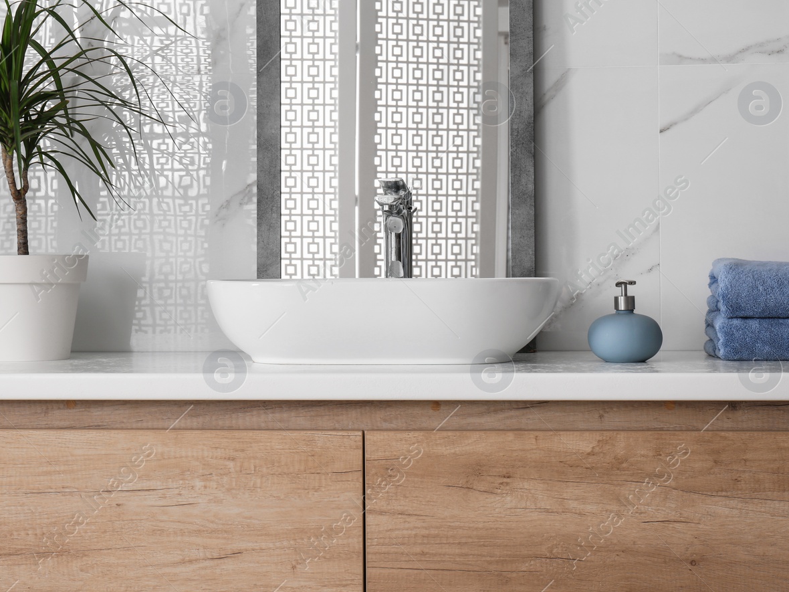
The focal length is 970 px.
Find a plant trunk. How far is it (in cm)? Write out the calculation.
Location: (18, 201)
Edges: (4, 148), (27, 255)
Apparent span = √((27 - 4)² + (255 - 148)²) = 109 px
True span ≈ 15.0 cm
Distance = focal length · true span / apparent span = 970 · 15.0 / 109 = 133.5 cm
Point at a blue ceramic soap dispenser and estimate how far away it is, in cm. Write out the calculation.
Location: (624, 332)
Edges: (616, 281), (633, 360)
Apparent span = √((633 - 616)² + (360 - 281)²) = 81 px
True span ≈ 10.3 cm
Distance = focal length · true span / apparent span = 970 · 10.3 / 81 = 123.3 cm
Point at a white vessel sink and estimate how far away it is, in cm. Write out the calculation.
Location: (384, 320)
Edges: (220, 320), (551, 314)
Apparent span = √((551 - 220)² + (320 - 314)²) = 331 px
True span ≈ 39.3 cm
Distance = focal length · true span / apparent span = 970 · 39.3 / 331 = 115.2 cm
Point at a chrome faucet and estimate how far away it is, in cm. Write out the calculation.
Location: (396, 227)
Edges: (394, 178), (399, 277)
Apparent span = √((399 - 394)² + (277 - 178)²) = 99 px
True span ≈ 13.7 cm
Distance = focal length · true span / apparent span = 970 · 13.7 / 99 = 134.2 cm
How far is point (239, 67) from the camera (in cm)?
145.6
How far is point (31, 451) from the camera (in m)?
1.084
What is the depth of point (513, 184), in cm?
143.1
